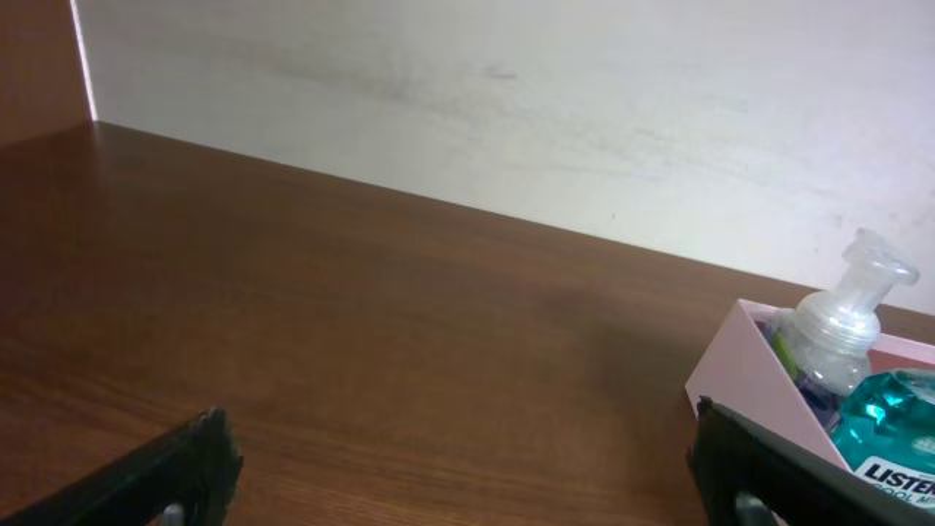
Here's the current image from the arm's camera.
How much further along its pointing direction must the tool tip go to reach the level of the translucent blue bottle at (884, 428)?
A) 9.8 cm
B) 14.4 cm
A)
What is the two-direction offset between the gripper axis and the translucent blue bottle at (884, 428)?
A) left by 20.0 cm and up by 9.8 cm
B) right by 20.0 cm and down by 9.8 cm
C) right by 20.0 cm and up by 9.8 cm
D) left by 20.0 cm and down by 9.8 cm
B)
